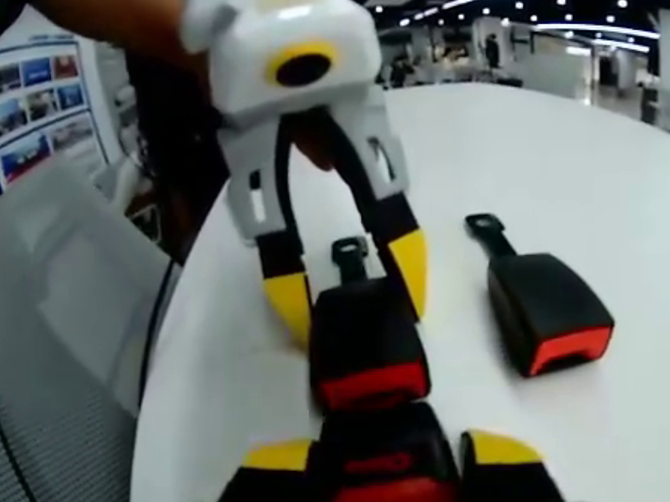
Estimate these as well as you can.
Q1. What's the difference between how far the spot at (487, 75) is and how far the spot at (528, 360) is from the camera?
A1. approximately 4020 mm

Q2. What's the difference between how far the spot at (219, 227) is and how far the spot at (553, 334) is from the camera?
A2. approximately 263 mm

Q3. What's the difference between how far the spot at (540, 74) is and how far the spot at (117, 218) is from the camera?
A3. approximately 1211 mm

